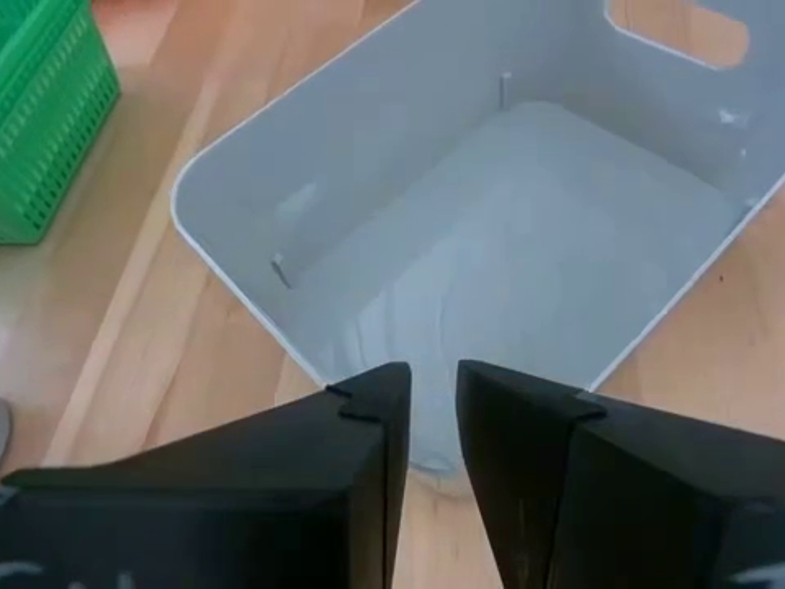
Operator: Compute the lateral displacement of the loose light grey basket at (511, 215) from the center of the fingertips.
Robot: Right: 5 centimetres
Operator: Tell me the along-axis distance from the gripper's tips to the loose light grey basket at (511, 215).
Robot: 15 centimetres
